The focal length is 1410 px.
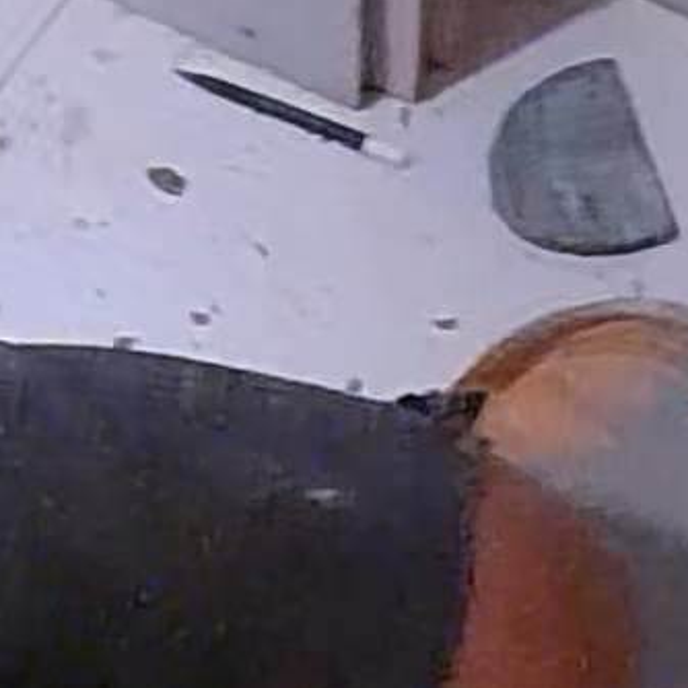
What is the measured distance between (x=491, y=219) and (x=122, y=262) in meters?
0.205

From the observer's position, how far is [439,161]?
2.576 feet

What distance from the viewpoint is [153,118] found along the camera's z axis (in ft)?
2.701

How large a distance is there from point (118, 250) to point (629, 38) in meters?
0.317

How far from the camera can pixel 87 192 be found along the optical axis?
0.809 m

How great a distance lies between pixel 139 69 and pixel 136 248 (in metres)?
0.116

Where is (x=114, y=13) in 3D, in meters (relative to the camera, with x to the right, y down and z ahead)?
(-0.138, -0.199, 0.856)

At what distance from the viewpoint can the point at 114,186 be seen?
2.644ft

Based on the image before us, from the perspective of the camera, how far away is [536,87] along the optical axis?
78.4cm

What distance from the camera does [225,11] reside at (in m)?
0.821

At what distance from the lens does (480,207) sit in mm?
775

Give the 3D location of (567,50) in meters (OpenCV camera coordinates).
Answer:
(0.130, -0.171, 0.807)

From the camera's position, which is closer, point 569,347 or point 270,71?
point 569,347

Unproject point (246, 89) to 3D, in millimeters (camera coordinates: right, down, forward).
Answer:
(-57, -148, 822)

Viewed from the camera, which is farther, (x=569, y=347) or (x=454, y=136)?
(x=454, y=136)

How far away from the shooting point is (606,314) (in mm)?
706

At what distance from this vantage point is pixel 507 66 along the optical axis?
2.628ft

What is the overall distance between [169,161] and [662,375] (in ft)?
1.007

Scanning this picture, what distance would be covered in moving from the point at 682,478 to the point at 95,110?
396 mm

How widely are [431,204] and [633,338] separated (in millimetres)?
145
